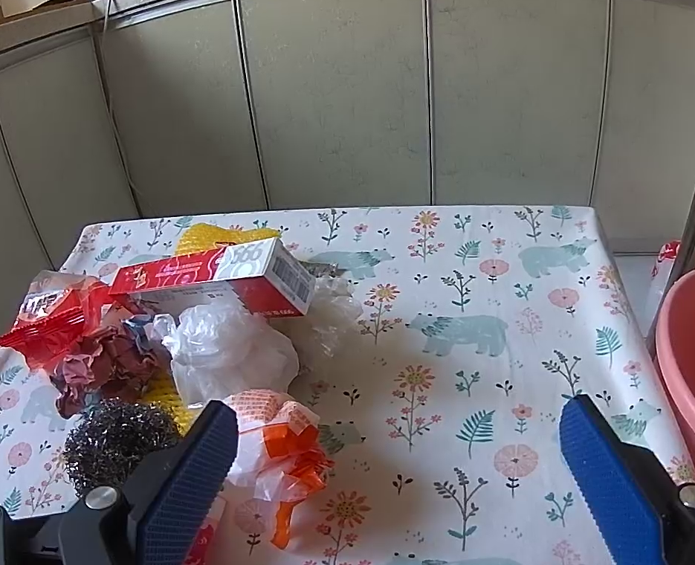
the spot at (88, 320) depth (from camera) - 0.256 metres
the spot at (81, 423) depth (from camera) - 0.183 metres
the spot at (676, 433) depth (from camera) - 0.187 metres
